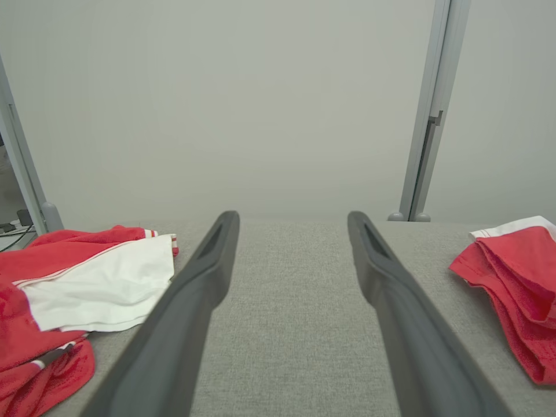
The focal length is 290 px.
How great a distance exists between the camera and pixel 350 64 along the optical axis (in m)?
0.586

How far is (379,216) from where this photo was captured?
73.2cm

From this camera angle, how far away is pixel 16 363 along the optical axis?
203 mm

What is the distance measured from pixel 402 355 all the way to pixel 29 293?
0.302 metres

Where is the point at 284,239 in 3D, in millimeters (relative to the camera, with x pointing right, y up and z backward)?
(10, -43, -394)

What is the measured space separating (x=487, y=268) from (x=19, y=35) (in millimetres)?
961

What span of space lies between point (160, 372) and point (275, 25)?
65.5cm

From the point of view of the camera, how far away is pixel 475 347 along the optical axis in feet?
0.723

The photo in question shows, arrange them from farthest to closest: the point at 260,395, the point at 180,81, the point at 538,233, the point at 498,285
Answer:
the point at 180,81 → the point at 538,233 → the point at 498,285 → the point at 260,395

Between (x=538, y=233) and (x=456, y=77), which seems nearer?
(x=538, y=233)

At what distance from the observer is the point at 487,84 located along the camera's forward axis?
1.864 ft

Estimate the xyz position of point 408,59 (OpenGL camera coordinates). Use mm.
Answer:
(278, 317, -569)

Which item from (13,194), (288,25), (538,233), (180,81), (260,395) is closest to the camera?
(260,395)

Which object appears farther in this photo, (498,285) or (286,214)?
(286,214)

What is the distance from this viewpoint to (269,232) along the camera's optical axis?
16.26 inches

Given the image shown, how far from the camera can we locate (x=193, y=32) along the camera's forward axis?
1.943ft

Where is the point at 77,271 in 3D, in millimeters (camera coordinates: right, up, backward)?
(-191, -60, -284)

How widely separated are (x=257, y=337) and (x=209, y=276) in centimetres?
19.0

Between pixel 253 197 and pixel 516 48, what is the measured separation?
0.676 m

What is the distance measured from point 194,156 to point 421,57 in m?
0.562

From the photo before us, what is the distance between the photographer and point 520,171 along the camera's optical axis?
2.104 feet

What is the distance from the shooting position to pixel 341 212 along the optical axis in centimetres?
73.7

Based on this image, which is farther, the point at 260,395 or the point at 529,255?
the point at 529,255
